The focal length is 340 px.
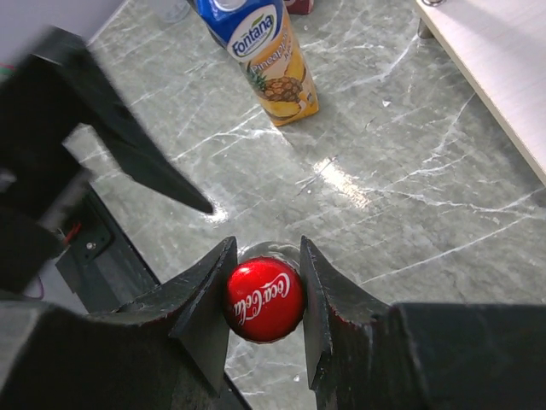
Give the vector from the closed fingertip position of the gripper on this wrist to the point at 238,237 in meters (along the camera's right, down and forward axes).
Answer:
(-0.054, 0.031, 0.334)

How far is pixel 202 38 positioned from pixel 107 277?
420 millimetres

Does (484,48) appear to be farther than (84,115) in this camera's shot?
Yes

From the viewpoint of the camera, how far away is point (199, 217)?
50.7 centimetres

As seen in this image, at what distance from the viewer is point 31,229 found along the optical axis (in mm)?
193

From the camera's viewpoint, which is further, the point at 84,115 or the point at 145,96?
the point at 145,96

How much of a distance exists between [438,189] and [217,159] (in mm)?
314

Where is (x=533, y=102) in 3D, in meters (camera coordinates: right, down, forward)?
(0.269, -0.107, 0.350)

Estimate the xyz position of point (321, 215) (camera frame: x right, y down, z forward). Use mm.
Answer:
(57, 17, 456)

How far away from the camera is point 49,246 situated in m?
0.206

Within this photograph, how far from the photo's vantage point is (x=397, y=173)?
1.438 feet

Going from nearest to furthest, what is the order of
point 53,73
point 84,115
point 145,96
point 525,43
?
point 53,73
point 84,115
point 525,43
point 145,96

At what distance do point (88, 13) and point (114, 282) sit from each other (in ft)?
1.680

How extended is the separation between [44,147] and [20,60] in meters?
0.046

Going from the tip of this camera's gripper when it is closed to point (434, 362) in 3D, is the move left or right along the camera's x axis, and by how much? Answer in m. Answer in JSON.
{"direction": "right", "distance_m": 0.020}

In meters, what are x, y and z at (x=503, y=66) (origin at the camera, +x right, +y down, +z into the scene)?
(0.247, -0.151, 0.364)

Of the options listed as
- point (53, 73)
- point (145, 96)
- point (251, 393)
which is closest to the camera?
point (251, 393)

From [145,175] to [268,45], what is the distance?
18.8cm

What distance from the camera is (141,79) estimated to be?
1.914 feet

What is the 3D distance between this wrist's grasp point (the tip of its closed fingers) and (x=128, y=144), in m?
0.108

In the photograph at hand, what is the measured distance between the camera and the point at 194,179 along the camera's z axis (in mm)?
520

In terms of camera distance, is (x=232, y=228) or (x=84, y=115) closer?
(x=84, y=115)

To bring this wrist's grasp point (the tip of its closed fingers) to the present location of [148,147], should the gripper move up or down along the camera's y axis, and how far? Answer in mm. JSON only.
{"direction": "up", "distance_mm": 52}

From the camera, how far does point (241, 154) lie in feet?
1.656

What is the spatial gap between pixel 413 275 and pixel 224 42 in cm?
33.7

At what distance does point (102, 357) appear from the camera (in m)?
0.031

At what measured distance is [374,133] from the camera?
0.455 m
